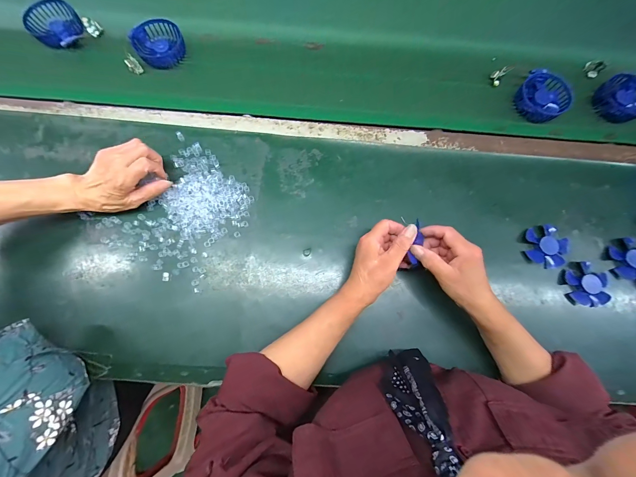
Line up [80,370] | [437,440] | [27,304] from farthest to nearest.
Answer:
[27,304]
[80,370]
[437,440]

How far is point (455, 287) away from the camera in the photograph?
35.5 cm

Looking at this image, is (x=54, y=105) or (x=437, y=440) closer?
(x=437, y=440)

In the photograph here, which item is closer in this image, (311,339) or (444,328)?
(311,339)

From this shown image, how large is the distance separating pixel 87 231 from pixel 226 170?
0.239 metres

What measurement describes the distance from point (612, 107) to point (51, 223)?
1.057 metres

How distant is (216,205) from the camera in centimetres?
43.9

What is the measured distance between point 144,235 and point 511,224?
0.615 m

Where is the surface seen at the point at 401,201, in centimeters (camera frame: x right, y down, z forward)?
(14.4, -6.4, 46.3)

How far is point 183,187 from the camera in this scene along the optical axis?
437 millimetres

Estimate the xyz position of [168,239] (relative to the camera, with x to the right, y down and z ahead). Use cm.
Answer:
(-24.1, 0.1, 43.1)

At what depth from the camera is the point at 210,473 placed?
232 mm

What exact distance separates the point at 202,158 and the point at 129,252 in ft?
0.633

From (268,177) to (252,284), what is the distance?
0.185 metres

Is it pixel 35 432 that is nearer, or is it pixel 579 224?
pixel 35 432

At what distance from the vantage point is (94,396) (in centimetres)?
47.7

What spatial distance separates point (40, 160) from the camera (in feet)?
1.477

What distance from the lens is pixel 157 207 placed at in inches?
17.21

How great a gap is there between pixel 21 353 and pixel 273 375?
28.2cm

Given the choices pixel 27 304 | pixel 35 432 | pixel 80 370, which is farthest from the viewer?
pixel 27 304

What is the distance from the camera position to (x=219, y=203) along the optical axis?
1.441 feet

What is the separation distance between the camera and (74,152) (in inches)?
17.92

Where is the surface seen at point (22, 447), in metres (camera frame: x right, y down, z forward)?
(-0.302, 0.214, 0.274)
